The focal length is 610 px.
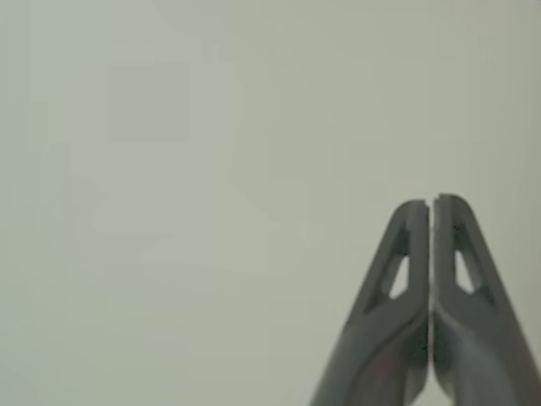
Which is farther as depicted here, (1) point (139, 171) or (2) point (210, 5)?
(1) point (139, 171)

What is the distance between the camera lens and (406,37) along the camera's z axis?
0.673 metres

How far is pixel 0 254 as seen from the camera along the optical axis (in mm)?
970

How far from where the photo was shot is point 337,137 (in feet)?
2.500

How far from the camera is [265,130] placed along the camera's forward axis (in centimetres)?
77.7

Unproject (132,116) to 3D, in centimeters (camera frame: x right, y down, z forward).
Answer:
(-16.3, -10.8, 80.3)

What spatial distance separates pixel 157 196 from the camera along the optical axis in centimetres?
86.4

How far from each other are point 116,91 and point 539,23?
504mm

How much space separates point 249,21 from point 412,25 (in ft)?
0.603

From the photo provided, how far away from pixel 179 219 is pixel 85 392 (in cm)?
40.6

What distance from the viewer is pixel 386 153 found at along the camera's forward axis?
0.760 m

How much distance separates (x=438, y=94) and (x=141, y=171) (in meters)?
0.393

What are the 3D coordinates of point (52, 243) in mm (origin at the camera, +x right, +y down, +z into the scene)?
(-289, 52, 941)

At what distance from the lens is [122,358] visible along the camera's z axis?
1.055 m

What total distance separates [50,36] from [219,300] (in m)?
0.418

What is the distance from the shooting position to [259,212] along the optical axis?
84.9 cm

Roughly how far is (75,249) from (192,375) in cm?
27.6

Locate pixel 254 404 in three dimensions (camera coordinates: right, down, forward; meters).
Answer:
(-0.023, 0.327, 1.066)

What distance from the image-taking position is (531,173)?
730mm
